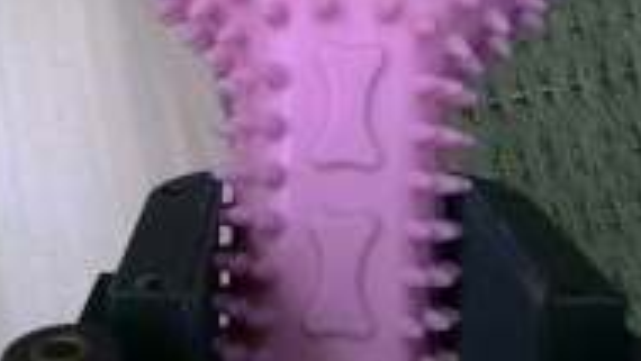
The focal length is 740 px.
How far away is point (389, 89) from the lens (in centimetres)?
7.7

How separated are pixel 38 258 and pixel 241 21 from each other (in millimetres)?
226

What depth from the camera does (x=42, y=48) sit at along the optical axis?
28.8cm

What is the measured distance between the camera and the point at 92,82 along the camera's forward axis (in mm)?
286

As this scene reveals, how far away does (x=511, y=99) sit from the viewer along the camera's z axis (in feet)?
0.918

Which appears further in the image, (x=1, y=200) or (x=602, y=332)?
(x=1, y=200)

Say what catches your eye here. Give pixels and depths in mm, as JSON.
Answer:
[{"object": "spiky pink bone", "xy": [349, 126], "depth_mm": 77}]

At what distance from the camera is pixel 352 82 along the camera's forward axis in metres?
0.077

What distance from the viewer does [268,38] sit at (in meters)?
0.078

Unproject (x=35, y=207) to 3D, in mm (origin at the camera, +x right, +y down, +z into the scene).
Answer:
(-112, 11, 278)

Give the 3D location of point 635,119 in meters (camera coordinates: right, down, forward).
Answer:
(0.115, -0.022, 0.279)

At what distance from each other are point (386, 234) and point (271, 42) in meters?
0.024

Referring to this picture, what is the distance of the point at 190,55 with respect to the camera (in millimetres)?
286

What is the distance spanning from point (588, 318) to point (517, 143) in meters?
0.218

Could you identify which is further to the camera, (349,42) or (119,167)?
(119,167)

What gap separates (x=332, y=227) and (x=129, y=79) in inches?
8.93

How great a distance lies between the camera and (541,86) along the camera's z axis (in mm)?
281
